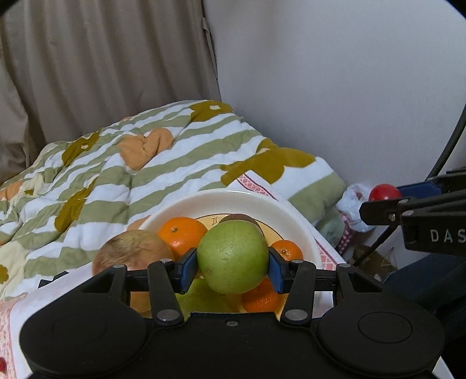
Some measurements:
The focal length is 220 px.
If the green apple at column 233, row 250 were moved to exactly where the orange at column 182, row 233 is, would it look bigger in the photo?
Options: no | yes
no
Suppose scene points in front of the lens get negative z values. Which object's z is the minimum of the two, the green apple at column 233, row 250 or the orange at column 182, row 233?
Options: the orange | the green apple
the orange
